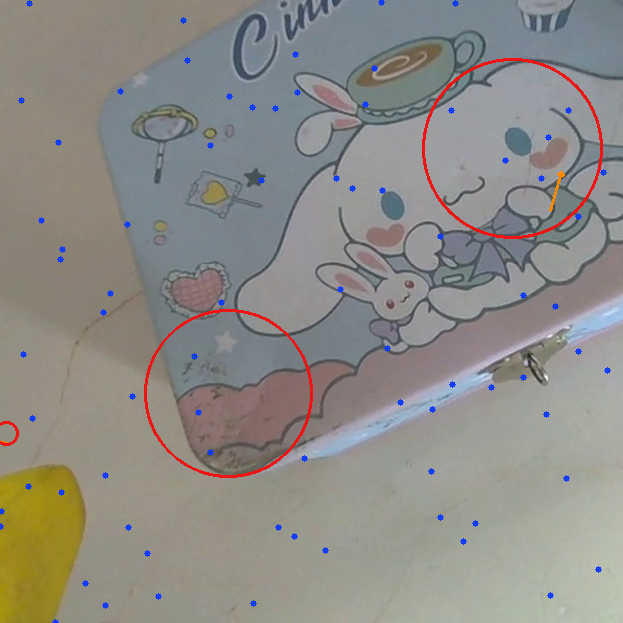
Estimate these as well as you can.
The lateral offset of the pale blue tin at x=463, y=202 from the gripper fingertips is 26 mm to the right.
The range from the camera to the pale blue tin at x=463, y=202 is 136 mm.
